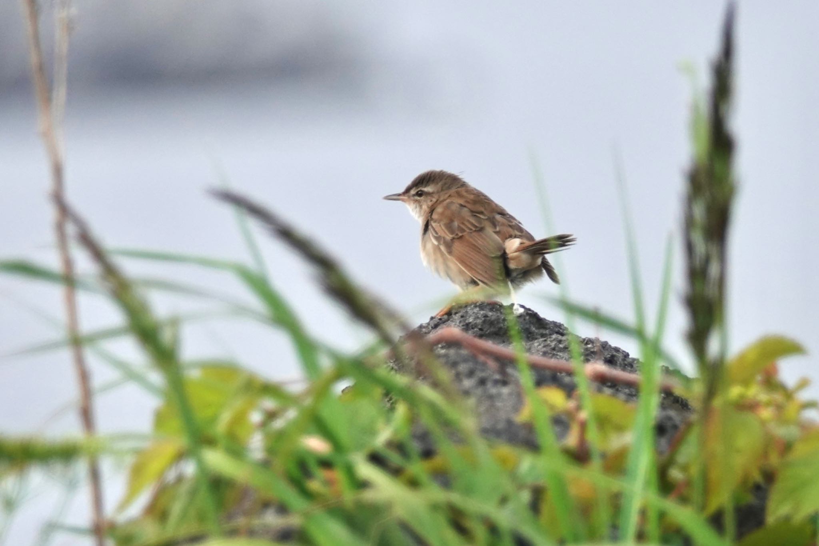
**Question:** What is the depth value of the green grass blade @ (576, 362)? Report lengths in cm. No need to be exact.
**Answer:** 105

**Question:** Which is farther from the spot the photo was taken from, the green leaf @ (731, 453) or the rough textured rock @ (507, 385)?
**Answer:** rough textured rock

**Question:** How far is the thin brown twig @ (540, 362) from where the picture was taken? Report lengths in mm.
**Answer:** 1150

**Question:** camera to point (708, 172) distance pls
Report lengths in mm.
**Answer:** 874

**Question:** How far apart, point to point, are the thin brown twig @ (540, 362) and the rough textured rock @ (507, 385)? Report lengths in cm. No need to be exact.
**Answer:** 8

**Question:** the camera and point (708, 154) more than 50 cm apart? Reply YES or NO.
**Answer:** YES

